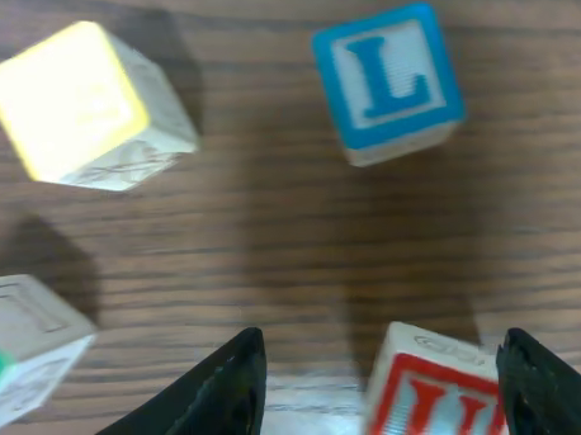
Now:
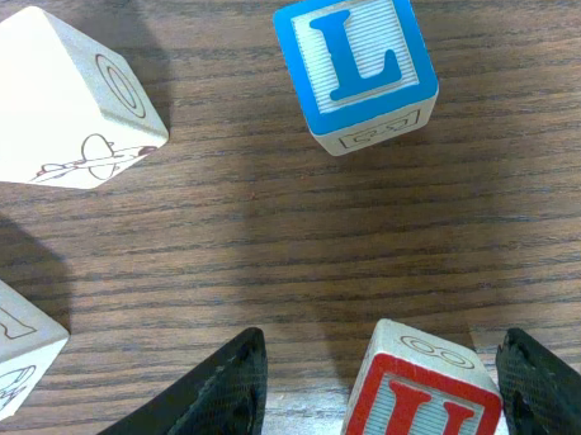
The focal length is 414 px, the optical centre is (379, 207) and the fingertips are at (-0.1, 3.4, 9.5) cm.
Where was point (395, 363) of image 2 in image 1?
[412, 361]
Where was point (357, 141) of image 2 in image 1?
[380, 154]
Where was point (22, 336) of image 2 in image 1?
[55, 330]
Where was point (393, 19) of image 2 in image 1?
[424, 47]
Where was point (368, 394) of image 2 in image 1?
[388, 390]
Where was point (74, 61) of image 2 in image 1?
[126, 75]
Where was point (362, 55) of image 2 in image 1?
[393, 77]
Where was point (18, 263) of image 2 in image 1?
[49, 260]
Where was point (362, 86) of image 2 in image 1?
[393, 106]
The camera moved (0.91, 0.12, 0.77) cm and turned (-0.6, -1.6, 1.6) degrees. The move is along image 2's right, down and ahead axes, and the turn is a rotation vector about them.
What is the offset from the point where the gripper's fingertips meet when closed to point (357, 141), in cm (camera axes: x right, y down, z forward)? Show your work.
In image 1: (380, 154)
Lens distortion: small
Without the rotation = (380, 154) rotated by (0.6, 1.6, -1.6) degrees = (390, 149)
Disparity in x = 390 - 357 = 33 px
Pixels from centre = 390 - 379 = 11 px
Depth = (focal length * move right - pixels from centre * move ahead) / disparity = (414 * 0.91 - 11 * 0.77) / 33 = (376.74 - 8.47) / 33 = 368.27 / 33 = 11.2 cm
Right of the camera = (x - centre x) * depth / focal length = (357 - 379) * 11.2 / 414 = -0.6 cm
Down from the camera = (y - centre y) * depth / focal length = (141 - 207) * 11.2 / 414 = -1.8 cm
Offset = (right, down, depth) - fingertips = (-0.6, -1.8, 11.2) - (-0.1, 3.4, 9.5) = (-0.5, -5.2, 1.7) cm
If I closed now, would that point be between the fingertips? no
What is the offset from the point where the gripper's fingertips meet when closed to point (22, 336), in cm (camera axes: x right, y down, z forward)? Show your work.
In image 1: (55, 330)
Lens distortion: small
Without the rotation = (55, 330) rotated by (0.6, 1.6, -1.6) degrees = (78, 331)
Disparity in x = 78 - 22 = 56 px
Pixels from centre = 78 - 379 = -301 px
Depth = (focal length * move right - pixels from centre * move ahead) / disparity = (414 * 0.91 - (-301) * 0.77) / 56 = (376.74 - (-231.77)) / 56 = 608.51 / 56 = 10.9 cm
Right of the camera ~ -9.6 cm
Down from the camera ~ 3.5 cm
Offset = (right, down, depth) - fingertips = (-9.6, 3.5, 10.9) - (-0.1, 3.4, 9.5) = (-9.5, 0.1, 1.4) cm
If I closed now, would that point be between the fingertips? no
